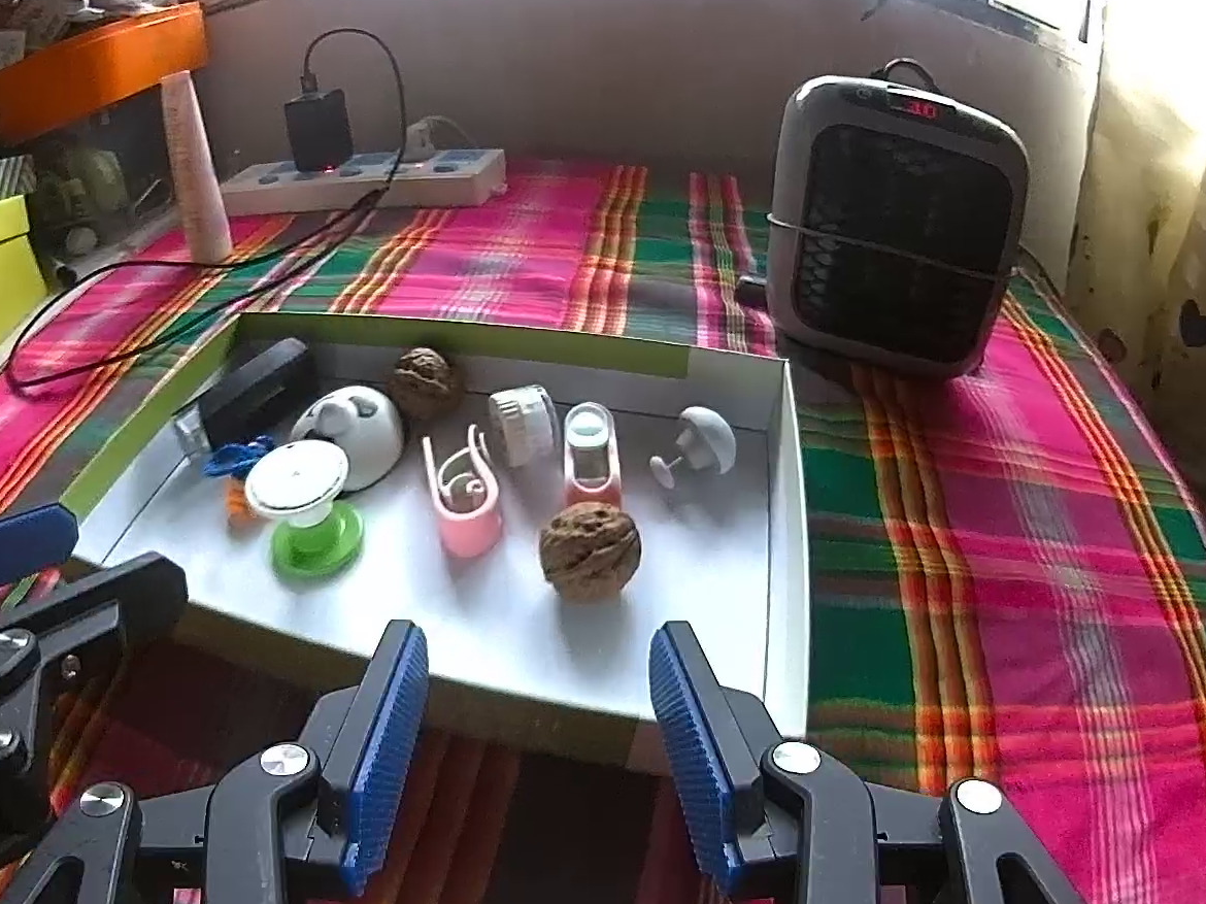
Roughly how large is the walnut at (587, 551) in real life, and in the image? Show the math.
Physical size: about 2.9 cm
Edge pixels: (539, 555), (640, 547)
Size in pixels = sqrt((640 - 539)^2 + (555 - 547)^2) = 101 px
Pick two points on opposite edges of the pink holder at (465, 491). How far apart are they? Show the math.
Physical size: about 2.3 cm
Edge pixels: (431, 499), (498, 485)
Size in pixels = sqrt((498 - 431)^2 + (499 - 485)^2) = 68 px
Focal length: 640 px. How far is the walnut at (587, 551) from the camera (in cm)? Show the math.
Distance from the camera = focal length * physical size / size in pixels = 640 * 2.9 / 101 = 18.4 cm
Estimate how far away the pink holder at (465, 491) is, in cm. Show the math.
Distance from the camera = focal length * physical size / size in pixels = 640 * 2.3 / 68 = 21.6 cm
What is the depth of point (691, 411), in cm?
21.4
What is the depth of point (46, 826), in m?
0.061
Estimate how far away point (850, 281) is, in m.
0.246
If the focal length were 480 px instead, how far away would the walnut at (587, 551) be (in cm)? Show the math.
Distance from the camera = focal length * physical size / size in pixels = 480 * 2.9 / 101 = 13.8 cm
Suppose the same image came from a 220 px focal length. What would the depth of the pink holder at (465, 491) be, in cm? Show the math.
Distance from the camera = focal length * physical size / size in pixels = 220 * 2.3 / 68 = 7.4 cm
